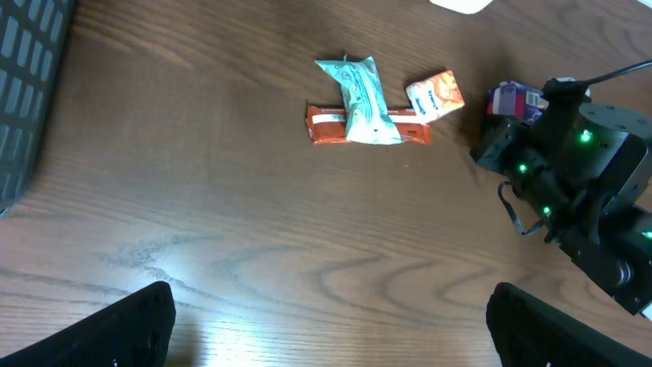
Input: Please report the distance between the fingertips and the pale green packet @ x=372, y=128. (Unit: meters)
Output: ~0.303 m
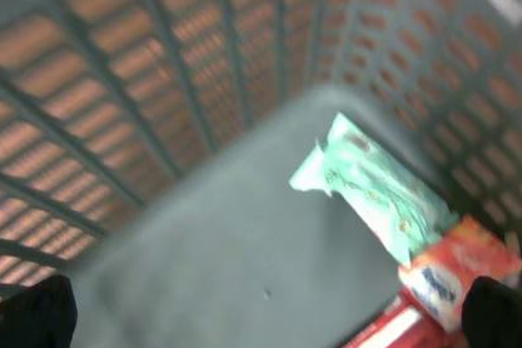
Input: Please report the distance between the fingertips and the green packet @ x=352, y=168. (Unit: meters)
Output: ~0.232 m
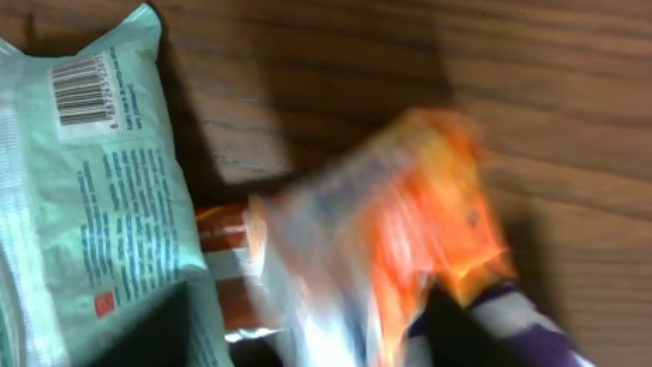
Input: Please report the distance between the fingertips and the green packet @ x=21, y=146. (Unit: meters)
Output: ~0.077 m
